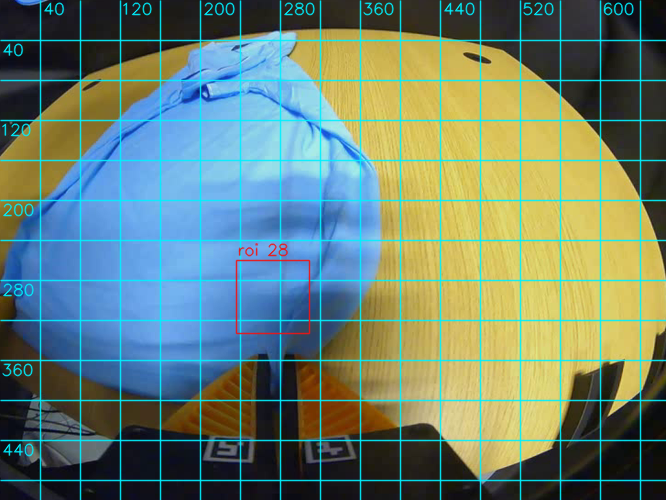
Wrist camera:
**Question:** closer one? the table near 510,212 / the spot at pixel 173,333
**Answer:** the spot at pixel 173,333

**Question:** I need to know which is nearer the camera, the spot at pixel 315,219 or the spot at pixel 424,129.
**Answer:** the spot at pixel 315,219

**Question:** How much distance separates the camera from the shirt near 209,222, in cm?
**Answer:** 18.7 centimetres

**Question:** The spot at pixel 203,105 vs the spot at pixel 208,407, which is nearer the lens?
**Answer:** the spot at pixel 208,407

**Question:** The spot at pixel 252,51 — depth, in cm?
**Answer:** 35.9 centimetres

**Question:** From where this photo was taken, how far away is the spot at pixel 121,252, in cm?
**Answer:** 17.0 centimetres

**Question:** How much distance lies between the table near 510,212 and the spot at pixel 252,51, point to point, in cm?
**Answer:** 44.6 centimetres

